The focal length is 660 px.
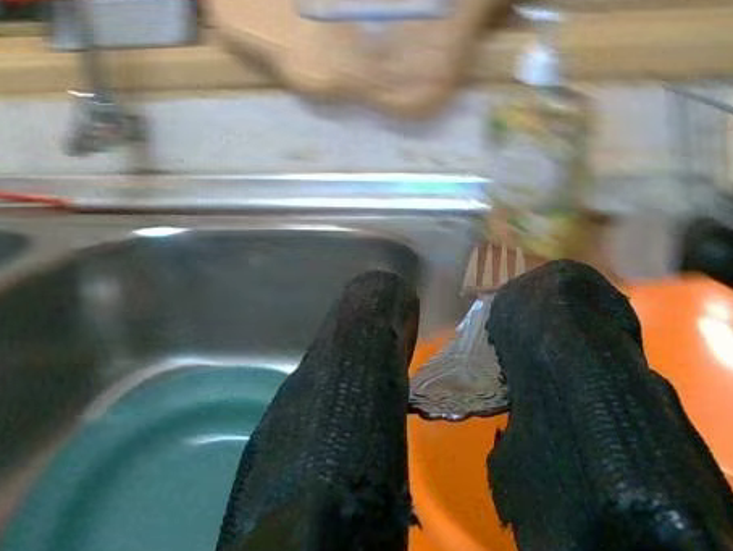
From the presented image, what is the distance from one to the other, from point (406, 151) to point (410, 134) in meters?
0.02

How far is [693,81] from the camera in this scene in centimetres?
54.5

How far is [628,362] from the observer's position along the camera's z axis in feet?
0.23

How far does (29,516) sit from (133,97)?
16.87 inches

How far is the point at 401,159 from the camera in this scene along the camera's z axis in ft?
2.09

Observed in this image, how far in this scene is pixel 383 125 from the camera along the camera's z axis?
2.062 feet

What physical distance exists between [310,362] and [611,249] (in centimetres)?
46.8

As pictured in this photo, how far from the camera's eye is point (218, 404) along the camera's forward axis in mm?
502

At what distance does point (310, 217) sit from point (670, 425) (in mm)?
558

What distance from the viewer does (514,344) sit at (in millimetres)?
84

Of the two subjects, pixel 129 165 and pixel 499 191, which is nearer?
pixel 499 191

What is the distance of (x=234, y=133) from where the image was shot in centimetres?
67.2

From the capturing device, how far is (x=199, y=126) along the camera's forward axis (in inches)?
26.74

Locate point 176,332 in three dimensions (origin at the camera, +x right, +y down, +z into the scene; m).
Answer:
(-0.180, 0.053, 0.634)

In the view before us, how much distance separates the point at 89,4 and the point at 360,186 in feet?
1.15

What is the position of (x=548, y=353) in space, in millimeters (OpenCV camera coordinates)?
(21, 9, 74)

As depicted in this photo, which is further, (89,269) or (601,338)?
(89,269)

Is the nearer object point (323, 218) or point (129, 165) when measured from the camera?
point (323, 218)

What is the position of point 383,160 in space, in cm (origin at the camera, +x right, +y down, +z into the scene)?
(1.7, -11.4, 64.2)

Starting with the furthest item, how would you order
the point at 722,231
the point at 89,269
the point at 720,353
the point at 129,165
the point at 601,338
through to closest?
the point at 129,165
the point at 89,269
the point at 722,231
the point at 720,353
the point at 601,338

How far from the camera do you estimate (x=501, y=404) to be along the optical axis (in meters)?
0.09

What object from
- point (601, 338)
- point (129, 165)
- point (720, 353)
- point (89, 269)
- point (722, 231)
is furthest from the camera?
point (129, 165)

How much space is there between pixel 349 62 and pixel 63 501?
417mm
